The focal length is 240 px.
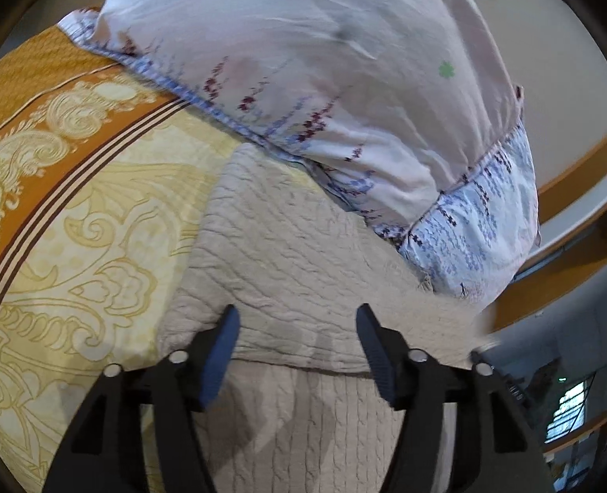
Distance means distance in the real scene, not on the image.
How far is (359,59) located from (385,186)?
0.15 m

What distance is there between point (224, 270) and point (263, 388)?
67 mm

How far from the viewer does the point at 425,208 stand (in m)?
0.32

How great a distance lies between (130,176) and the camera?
11.7 cm

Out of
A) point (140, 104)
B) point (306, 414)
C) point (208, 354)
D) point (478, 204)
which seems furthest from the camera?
point (478, 204)

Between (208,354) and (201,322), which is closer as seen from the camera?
(208,354)

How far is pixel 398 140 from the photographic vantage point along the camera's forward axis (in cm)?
23.6

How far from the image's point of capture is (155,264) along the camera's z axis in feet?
0.36

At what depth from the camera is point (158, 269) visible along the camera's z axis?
10.9 centimetres

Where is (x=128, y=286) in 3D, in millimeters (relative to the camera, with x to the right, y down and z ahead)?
(-84, 19, 93)

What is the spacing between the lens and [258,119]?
19.9 cm

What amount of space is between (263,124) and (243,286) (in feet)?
0.52

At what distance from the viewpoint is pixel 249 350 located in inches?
4.45

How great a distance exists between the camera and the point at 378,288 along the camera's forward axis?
24.9cm

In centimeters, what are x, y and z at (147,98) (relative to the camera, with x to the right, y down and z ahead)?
(-13.6, -13.1, 14.9)

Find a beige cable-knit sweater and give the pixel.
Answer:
[292,277]

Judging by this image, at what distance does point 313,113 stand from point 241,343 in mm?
192

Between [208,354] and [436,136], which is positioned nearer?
[208,354]

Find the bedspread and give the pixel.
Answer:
(76, 198)
